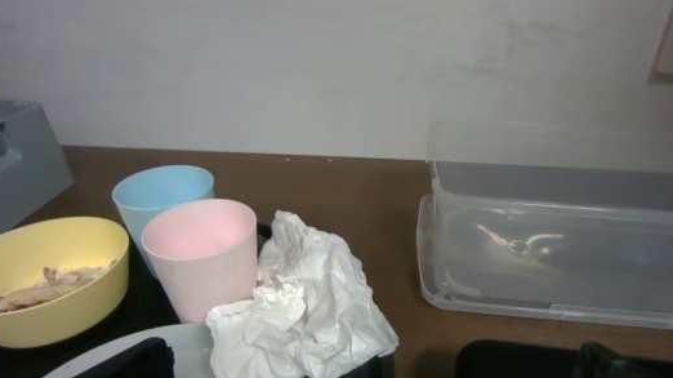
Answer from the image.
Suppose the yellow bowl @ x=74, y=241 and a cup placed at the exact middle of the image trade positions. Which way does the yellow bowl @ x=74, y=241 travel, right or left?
right
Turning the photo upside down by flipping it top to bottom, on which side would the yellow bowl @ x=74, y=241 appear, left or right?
left
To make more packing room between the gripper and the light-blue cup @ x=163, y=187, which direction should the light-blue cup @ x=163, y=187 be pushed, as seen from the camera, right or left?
left
